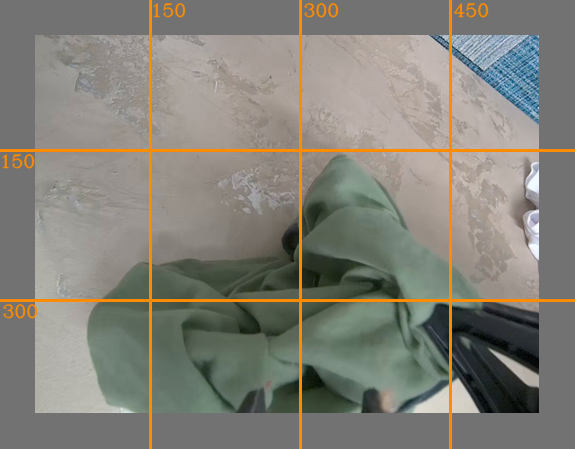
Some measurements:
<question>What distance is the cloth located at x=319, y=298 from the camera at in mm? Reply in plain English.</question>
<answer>Seen from the camera, the cloth located at x=319, y=298 lies at a depth of 156 mm.</answer>
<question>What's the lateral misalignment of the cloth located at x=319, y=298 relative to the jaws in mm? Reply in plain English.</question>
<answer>Measured left/right from the fingertips, the cloth located at x=319, y=298 sits 4 mm to the right.</answer>
